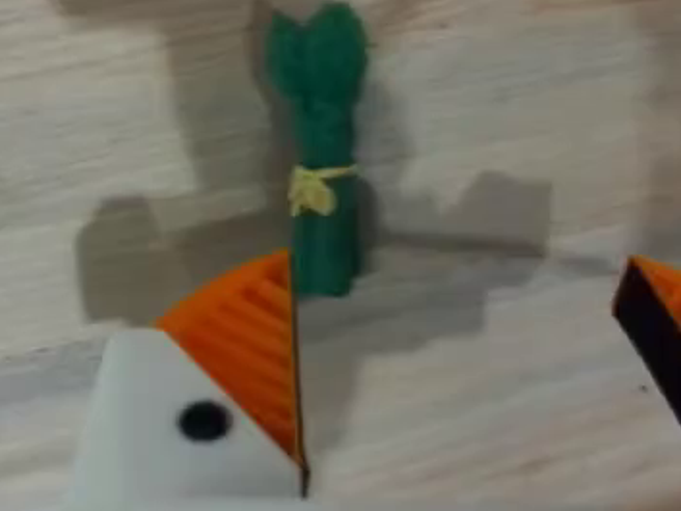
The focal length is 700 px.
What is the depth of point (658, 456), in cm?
35.6
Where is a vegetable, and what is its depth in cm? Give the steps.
Pixel: (321, 139)
Endpoints: (315, 12), (315, 295)
Size in the image = 295 - 12 = 283 px
Physical size ≈ 9.5 cm
Depth = focal length · physical size / size in the image = 700 · 9.5 / 283 = 23.5 cm
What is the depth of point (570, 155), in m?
0.29
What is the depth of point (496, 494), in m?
0.34
